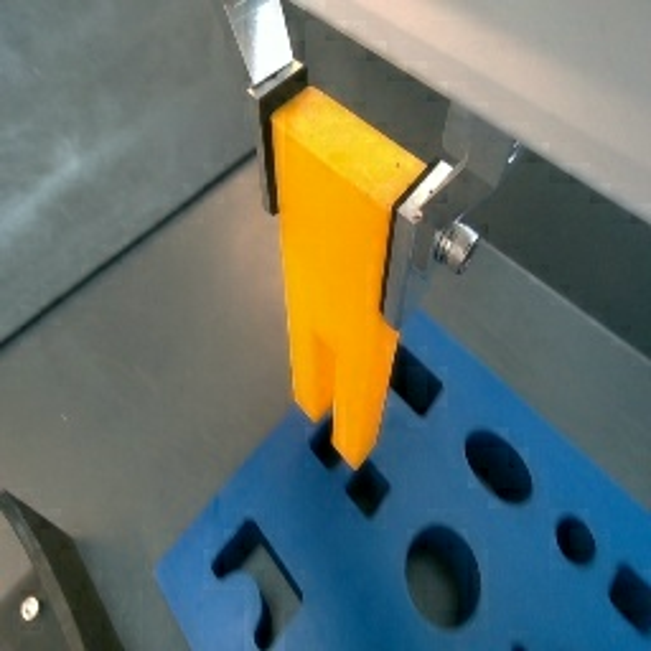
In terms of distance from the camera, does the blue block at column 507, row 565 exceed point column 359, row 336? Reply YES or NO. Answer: YES
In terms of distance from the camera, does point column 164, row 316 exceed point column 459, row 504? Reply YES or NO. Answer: YES
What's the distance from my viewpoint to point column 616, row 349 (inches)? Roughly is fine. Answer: 14 in
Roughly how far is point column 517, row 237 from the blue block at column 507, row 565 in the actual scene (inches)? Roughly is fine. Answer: 10 in
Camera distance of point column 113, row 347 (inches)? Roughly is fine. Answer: 14 in
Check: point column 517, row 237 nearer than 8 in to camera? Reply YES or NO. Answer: NO
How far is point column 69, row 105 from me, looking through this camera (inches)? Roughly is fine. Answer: 16 in
